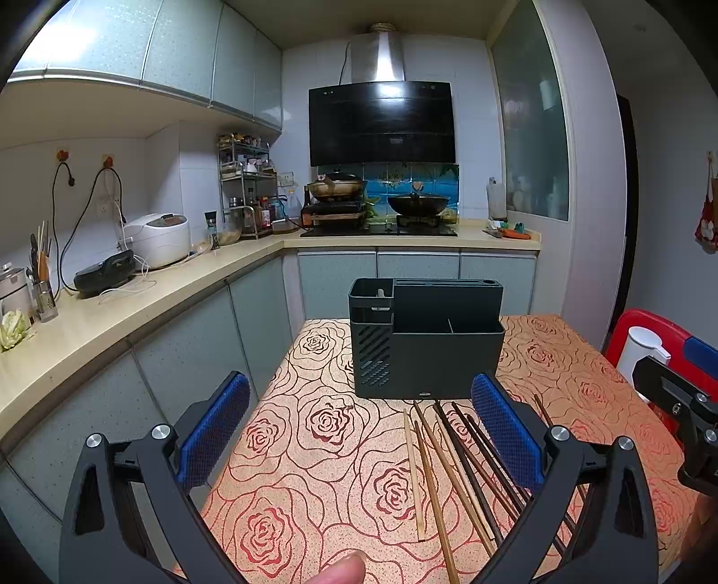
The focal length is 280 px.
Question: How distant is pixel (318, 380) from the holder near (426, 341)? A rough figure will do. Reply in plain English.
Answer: 20 centimetres or so.

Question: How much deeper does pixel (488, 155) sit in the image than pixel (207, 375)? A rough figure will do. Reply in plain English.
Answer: 69 centimetres.

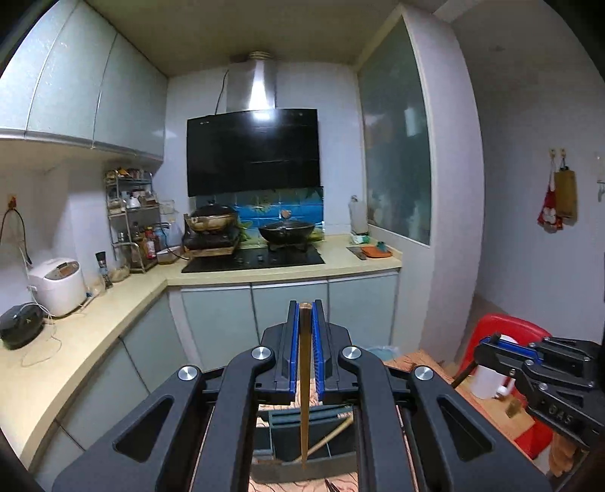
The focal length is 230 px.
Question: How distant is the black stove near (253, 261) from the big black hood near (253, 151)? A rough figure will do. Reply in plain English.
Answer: 67 centimetres or so.

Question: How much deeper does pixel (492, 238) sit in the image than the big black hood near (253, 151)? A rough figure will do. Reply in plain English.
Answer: 35 centimetres.

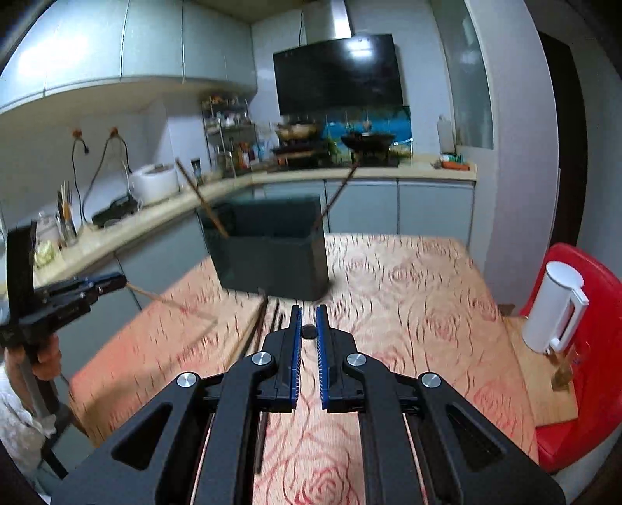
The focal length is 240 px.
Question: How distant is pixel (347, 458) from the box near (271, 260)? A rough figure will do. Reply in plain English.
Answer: 30 centimetres or so.

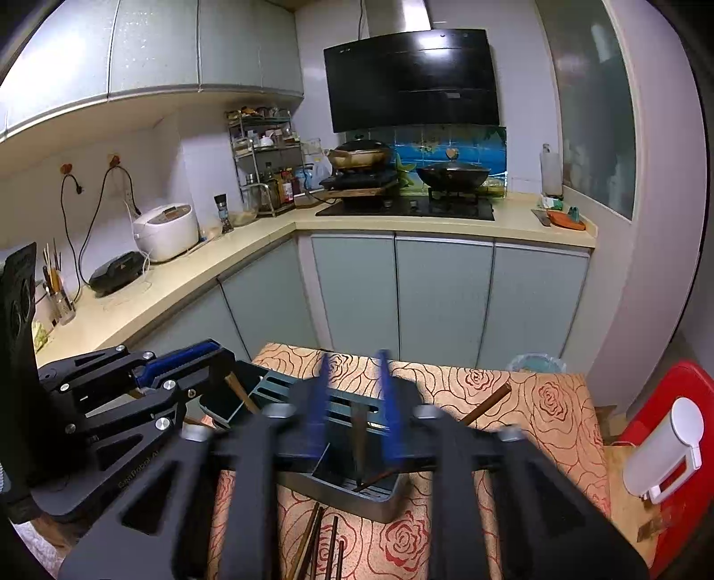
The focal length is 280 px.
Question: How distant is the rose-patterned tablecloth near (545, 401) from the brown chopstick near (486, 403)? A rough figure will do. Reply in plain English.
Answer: 30 centimetres or so.

